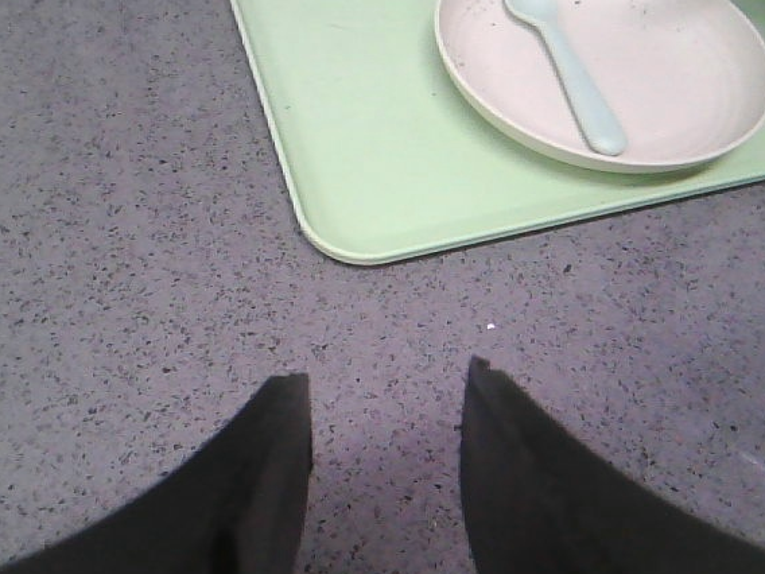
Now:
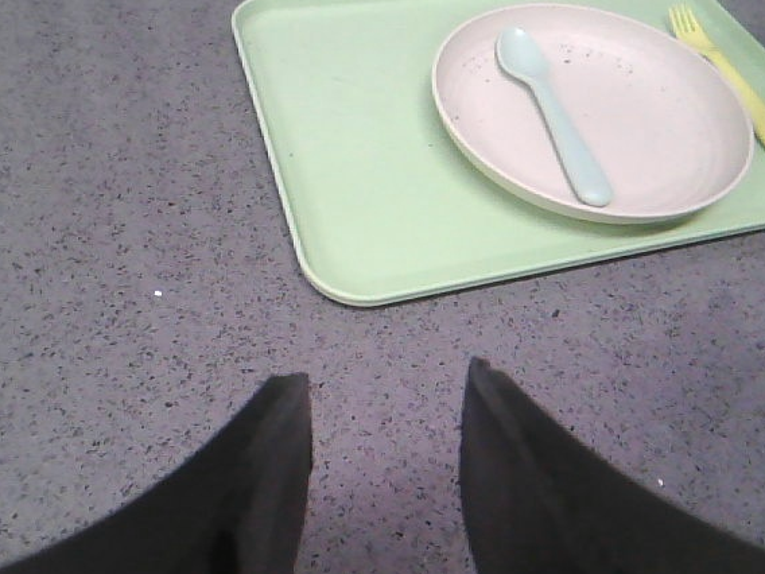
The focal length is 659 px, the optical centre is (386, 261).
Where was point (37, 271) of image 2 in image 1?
[25, 234]
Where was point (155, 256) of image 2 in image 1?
[147, 216]
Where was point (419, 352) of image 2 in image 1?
[425, 311]
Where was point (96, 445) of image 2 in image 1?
[92, 413]
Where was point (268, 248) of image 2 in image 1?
[266, 206]
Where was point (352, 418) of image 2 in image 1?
[356, 380]
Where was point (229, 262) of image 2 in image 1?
[225, 221]
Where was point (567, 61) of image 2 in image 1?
[578, 2]
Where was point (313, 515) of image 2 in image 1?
[318, 480]
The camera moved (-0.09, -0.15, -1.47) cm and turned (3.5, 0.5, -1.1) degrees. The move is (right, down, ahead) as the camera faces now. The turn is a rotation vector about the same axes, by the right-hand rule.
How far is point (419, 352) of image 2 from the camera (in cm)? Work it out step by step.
In image 1: (425, 311)
Lens distortion: small
With the camera's turn undone = (425, 311) rotated by (-3.5, -0.5, 1.1) degrees = (418, 352)
Shift in x = 418 - 419 = -1 px, too small to triangulate
Estimated depth ≈ 32.1 cm
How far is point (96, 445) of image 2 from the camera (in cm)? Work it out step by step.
In image 1: (92, 413)
Lens distortion: small
With the camera's turn undone = (92, 413) rotated by (-3.5, -0.5, 1.1) degrees = (77, 451)
Shift in x = 77 - 96 = -19 px
Pixels from centre = 77 - 386 = -309 px
Depth = (focal length * move right - pixels from centre * move ahead) / shift = (659 * (-0.09) - (-309) * (-1.47)) / (-19) = (-59.31 - 454.23) / (-19) = -513.54 / (-19) = 27.0 cm
